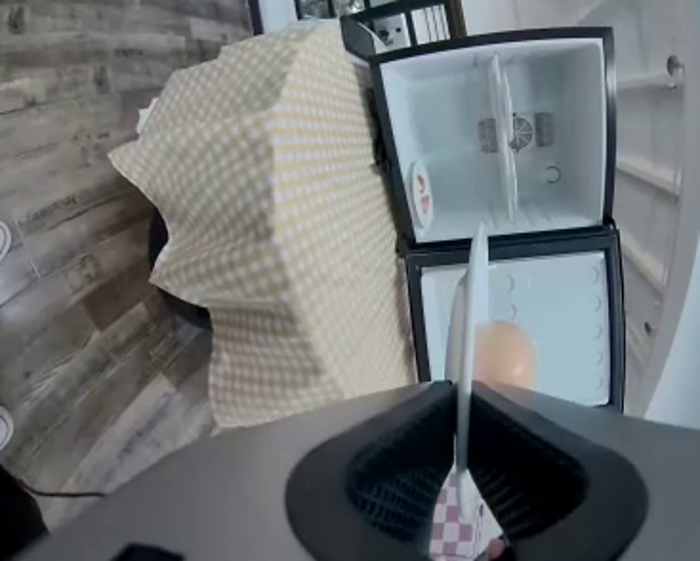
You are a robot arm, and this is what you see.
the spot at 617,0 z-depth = 61 inches.
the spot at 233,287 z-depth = 14 inches.
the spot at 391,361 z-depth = 22 inches.
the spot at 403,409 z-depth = 4 inches.
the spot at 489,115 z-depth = 23 inches.
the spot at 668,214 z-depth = 76 inches.
